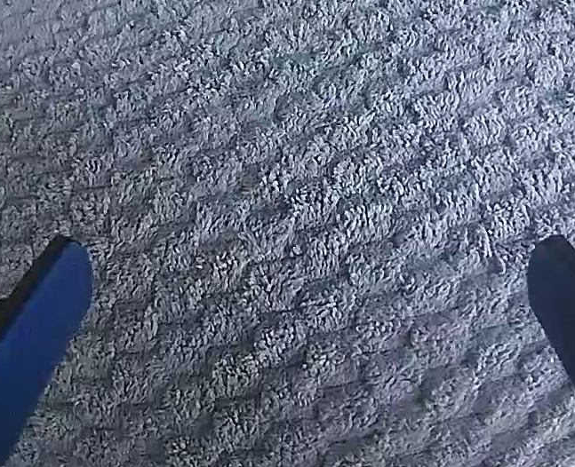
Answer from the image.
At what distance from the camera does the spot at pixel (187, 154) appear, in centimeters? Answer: 29.1
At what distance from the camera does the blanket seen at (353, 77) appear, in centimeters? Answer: 29.2
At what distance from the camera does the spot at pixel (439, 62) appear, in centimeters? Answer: 28.9
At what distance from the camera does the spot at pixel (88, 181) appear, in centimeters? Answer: 29.2
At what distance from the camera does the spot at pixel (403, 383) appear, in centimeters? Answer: 24.5
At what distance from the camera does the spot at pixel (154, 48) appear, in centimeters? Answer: 31.4
